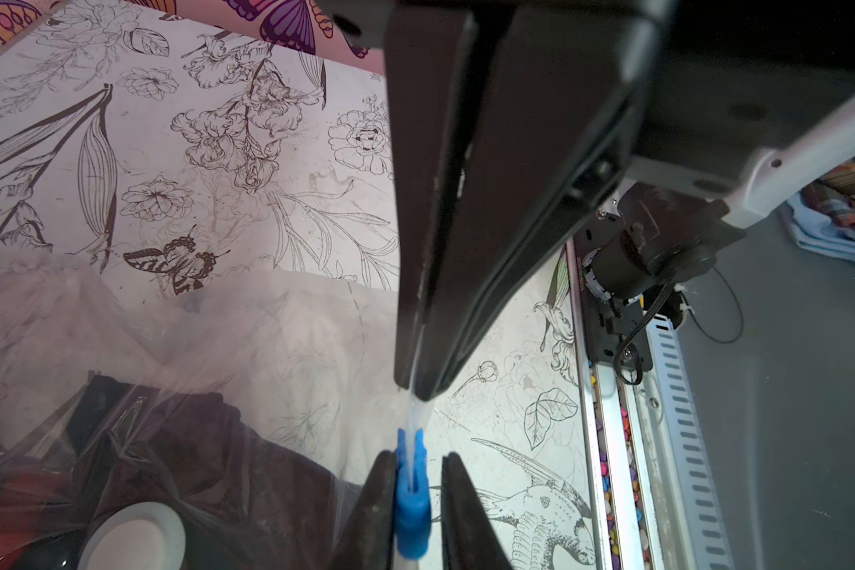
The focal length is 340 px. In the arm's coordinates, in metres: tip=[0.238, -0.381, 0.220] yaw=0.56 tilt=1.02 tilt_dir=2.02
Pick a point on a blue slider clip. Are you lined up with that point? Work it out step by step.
Blue slider clip: pixel (412, 505)
Spot straight below the gripper: (425, 469)
Gap right in the picture ≈ -0.006 m
Gap up in the picture ≈ -0.008 m
Picture right, in the arm's axes = (cos(yaw), sin(yaw)) = (cos(0.56), sin(0.56)) = (0.847, 0.531)
Picture up, in the arm's axes = (-sin(yaw), cos(yaw)) = (-0.531, 0.847)
Move = gap right · picture right + gap up · picture up = -0.006 · (0.847, 0.531) + (-0.008) · (-0.531, 0.847) = (-0.001, -0.010) m
Target = tip + move = (0.238, -0.381) + (-0.001, -0.010) = (0.237, -0.391) m
Distance to move = √((-0.001)² + (-0.010)²) = 0.010 m
Lined up (within 0.02 m)? 0.010 < 0.02, so yes
